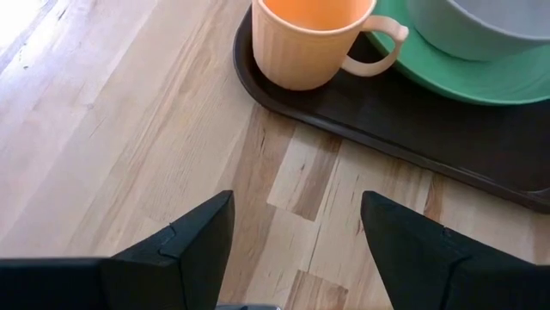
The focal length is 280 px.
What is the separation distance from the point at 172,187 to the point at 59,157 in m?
0.100

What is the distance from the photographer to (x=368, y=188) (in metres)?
0.247

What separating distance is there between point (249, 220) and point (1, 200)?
7.88 inches

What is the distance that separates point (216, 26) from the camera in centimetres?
28.0

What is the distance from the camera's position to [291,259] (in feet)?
0.743

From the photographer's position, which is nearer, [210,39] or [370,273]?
[370,273]

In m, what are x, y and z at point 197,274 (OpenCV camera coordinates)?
(-0.020, 0.029, 0.069)

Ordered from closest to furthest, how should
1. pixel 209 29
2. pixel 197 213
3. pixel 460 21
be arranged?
pixel 197 213 → pixel 460 21 → pixel 209 29

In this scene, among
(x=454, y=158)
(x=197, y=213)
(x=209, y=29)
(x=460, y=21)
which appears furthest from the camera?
(x=209, y=29)

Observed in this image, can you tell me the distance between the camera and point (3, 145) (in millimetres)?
234

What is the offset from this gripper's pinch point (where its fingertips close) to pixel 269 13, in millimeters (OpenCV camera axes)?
(-15, -111, 68)

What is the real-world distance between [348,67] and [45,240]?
28.8 centimetres

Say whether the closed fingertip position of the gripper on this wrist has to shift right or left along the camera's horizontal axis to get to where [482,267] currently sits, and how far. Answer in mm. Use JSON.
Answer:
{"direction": "right", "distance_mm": 31}

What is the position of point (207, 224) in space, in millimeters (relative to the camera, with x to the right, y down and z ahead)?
(-19, 18, 76)

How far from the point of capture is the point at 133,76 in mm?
259

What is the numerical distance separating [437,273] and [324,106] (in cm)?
21.0

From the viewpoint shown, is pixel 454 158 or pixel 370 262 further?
pixel 454 158

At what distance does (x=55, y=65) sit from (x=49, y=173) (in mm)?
103

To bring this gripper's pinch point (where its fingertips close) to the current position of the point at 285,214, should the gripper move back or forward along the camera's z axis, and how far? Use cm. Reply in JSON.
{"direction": "forward", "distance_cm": 12.6}

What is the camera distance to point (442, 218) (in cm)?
24.4

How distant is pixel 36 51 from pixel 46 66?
0.020 metres

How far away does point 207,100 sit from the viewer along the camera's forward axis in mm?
258

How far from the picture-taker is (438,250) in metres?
0.064

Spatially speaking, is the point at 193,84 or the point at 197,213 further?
the point at 193,84

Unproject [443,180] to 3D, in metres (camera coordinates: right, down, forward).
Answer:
(0.152, 0.021, 0.253)

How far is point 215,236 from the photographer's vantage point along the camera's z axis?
8.2 cm

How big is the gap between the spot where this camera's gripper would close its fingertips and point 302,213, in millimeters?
131
